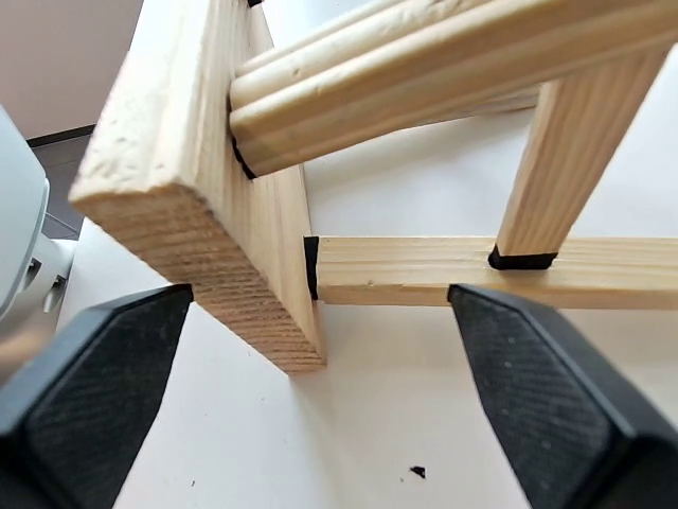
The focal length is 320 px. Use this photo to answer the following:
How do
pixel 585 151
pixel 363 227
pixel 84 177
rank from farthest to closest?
pixel 363 227 > pixel 585 151 > pixel 84 177

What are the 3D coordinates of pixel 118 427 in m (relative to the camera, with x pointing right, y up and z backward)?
(-0.041, -0.030, -0.064)

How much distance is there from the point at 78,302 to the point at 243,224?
202 millimetres

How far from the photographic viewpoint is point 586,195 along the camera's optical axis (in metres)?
0.113

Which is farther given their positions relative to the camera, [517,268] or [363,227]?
[363,227]

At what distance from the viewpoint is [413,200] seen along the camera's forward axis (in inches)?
9.11

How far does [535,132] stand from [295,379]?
148 mm

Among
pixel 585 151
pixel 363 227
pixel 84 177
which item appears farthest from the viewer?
pixel 363 227

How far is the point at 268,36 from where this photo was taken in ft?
0.673

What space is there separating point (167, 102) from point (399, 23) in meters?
0.054

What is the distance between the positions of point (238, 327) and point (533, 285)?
5.05 inches

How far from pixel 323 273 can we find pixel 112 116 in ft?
0.359

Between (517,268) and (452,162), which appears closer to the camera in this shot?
(517,268)

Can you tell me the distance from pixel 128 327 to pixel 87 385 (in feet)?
0.047

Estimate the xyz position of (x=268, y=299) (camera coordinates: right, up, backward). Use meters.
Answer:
(-0.018, -0.008, -0.097)

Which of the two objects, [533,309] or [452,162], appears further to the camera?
[452,162]

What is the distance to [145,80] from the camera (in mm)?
75

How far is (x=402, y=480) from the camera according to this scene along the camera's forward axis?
143 millimetres

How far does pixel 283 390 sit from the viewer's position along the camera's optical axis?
170 mm

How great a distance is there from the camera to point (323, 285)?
6.30 inches

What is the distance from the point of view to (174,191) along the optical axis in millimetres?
59

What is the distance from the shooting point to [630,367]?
15.8 centimetres

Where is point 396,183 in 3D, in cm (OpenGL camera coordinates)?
(5.2, 6.8, -24.2)
